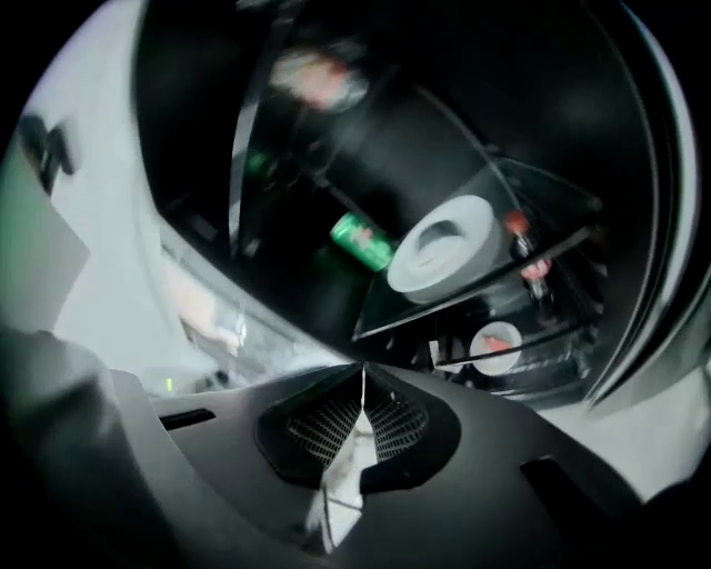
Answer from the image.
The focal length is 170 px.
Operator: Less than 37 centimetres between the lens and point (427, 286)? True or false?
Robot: true
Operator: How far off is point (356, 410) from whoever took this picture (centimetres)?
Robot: It's 9.9 centimetres away.
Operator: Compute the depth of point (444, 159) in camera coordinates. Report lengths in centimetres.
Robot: Roughly 22.5 centimetres from the viewpoint.
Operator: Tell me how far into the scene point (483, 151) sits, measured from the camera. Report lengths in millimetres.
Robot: About 195 millimetres from the camera.
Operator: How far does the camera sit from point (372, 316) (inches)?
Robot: I'd estimate 9.3 inches.
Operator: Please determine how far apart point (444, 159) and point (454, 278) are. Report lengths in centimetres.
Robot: Estimated: 22.3 centimetres.
